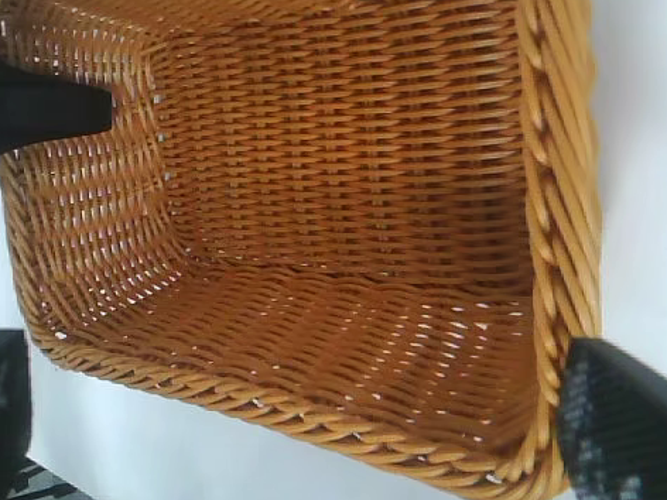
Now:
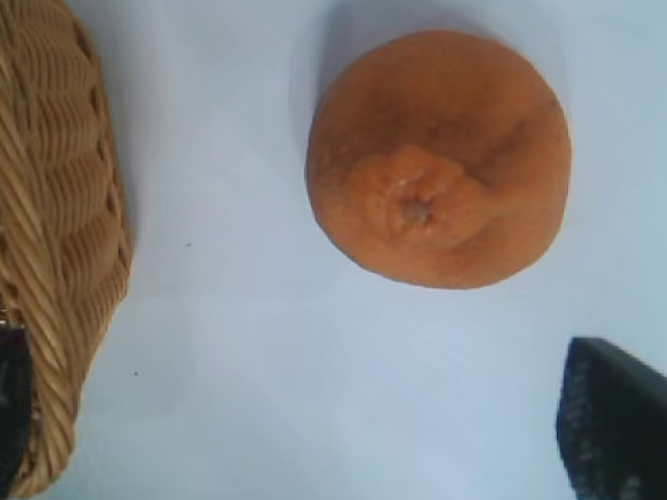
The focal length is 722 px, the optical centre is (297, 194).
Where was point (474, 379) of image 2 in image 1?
out of view
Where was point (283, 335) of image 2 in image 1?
out of view
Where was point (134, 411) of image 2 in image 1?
hidden
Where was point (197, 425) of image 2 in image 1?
hidden
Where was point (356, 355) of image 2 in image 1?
out of view
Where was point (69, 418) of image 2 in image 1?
hidden
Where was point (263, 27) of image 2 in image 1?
out of view
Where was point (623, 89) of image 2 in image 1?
out of view
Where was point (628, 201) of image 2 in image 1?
out of view
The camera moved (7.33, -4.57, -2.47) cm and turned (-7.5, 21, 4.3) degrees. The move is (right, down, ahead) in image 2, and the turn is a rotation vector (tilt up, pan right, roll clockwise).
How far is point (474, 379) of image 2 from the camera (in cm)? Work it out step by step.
In image 1: out of view, so can't triangulate
Depth by eye ≈ 27.6 cm
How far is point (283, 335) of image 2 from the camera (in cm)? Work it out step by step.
In image 1: out of view, so can't triangulate
Depth by eye ≈ 29.5 cm
